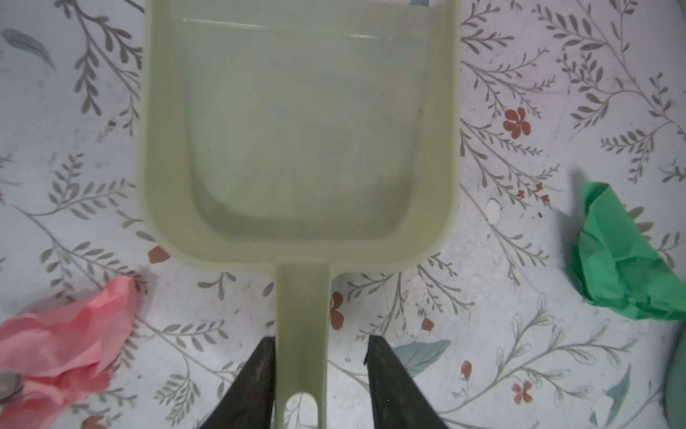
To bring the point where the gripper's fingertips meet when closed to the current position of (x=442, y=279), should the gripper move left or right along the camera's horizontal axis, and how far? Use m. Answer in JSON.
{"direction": "right", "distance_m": 0.060}

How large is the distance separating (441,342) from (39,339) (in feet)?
0.577

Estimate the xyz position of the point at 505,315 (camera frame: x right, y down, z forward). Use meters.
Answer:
(0.093, 0.048, 0.122)

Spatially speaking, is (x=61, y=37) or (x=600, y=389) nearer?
(x=61, y=37)

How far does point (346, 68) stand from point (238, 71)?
0.049 meters

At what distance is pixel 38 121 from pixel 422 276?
0.186m

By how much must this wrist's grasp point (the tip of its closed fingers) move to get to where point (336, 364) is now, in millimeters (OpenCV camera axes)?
(8, 18, 22)

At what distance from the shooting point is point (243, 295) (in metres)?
0.113

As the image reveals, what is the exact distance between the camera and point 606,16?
0.397 feet

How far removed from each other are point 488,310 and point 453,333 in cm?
2.1

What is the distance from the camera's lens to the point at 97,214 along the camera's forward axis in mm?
107

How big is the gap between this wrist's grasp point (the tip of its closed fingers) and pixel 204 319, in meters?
0.057

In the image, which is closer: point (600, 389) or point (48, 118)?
point (48, 118)

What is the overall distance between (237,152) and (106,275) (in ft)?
0.255

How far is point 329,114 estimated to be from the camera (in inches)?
4.45

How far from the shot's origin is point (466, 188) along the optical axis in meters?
0.118

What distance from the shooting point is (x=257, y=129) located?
4.34 inches

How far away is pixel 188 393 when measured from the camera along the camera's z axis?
0.112m

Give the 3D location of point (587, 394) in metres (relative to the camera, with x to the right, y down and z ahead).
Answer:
(0.139, 0.088, 0.126)

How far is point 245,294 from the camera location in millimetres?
113

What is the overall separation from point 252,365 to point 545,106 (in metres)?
0.170

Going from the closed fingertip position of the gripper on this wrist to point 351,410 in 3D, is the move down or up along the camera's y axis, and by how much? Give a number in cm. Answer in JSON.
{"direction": "down", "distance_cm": 4.0}

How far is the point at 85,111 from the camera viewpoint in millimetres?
106

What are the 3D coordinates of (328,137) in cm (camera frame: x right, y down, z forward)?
(0.3, -3.3, 11.3)
